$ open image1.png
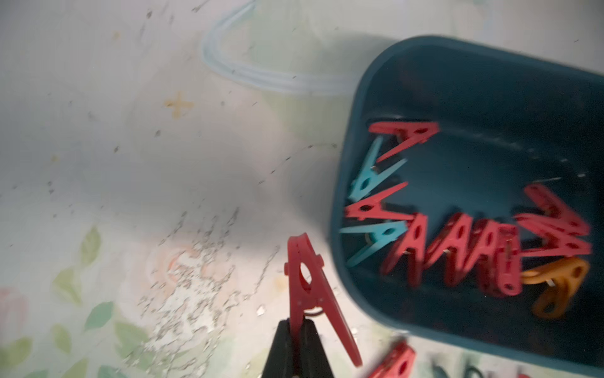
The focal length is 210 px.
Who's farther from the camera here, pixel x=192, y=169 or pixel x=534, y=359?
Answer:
Pixel x=192, y=169.
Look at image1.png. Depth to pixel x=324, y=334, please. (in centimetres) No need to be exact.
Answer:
17 cm.
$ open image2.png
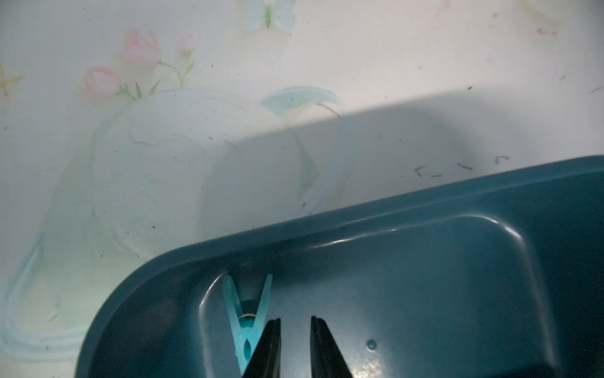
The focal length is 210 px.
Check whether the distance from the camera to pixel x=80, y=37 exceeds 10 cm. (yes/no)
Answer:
Yes.
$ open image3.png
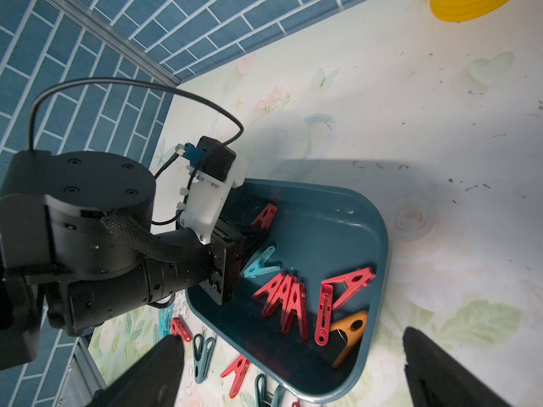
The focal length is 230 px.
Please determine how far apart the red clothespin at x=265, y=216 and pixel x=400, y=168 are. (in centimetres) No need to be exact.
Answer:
17 cm.
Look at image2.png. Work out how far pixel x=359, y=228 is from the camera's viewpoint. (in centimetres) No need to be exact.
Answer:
14 cm.
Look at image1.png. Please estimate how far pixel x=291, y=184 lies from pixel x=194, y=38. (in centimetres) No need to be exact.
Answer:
15 cm.
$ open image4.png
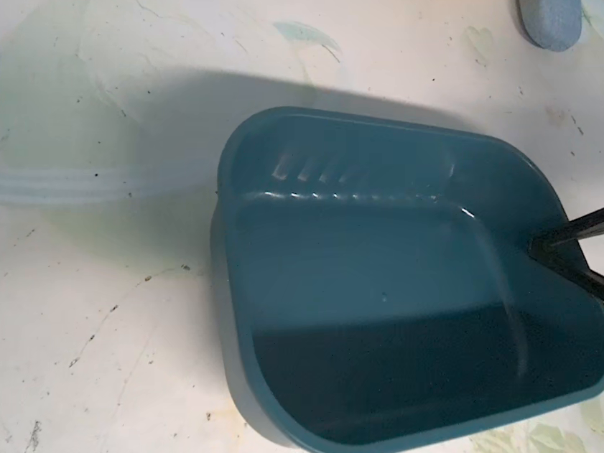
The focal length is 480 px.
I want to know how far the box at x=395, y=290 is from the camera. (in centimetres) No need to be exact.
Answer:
32 cm.
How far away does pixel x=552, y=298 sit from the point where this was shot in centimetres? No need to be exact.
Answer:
31 cm.
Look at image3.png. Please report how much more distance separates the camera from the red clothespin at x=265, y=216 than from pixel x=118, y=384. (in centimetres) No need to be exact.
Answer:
25 cm.
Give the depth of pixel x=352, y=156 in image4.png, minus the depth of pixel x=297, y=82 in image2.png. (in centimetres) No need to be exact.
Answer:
15 cm.
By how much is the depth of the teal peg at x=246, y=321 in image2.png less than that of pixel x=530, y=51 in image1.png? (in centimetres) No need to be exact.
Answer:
7 cm.
